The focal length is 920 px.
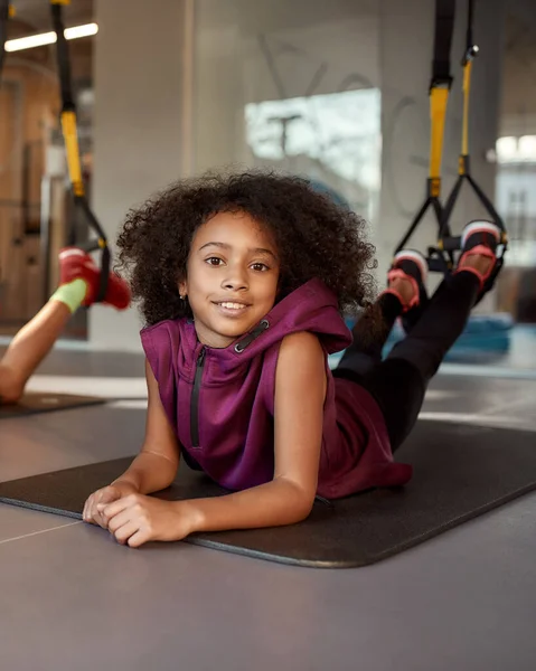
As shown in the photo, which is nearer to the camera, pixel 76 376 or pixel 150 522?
pixel 150 522

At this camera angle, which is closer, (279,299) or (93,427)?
(279,299)

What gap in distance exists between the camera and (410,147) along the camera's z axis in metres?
4.44

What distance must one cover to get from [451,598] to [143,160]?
4661mm

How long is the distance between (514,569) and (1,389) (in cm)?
194

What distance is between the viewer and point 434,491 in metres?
1.73

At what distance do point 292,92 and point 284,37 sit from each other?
11.4 inches

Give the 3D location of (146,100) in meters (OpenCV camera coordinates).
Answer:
(-0.73, -1.40, 5.48)

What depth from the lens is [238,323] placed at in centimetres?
146

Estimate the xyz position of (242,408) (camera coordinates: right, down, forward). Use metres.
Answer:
(-0.04, 0.12, 1.50)

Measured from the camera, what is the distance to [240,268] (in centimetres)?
145

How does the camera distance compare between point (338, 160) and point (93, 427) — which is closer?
point (93, 427)

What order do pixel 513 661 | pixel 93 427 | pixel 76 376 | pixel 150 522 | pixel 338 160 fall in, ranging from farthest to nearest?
pixel 338 160
pixel 76 376
pixel 93 427
pixel 150 522
pixel 513 661

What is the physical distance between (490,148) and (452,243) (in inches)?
69.2

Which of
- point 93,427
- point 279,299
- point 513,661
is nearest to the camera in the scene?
point 513,661

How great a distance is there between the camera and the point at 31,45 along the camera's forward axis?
241 inches

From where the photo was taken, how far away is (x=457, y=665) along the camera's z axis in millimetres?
930

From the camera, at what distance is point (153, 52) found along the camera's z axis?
5457 mm

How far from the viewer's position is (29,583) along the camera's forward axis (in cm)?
117

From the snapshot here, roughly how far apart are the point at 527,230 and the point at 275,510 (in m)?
3.18

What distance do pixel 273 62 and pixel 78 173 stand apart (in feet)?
7.64

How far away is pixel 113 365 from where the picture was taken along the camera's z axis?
4.54 m

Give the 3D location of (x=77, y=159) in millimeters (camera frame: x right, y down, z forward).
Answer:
(-590, -546, 2850)
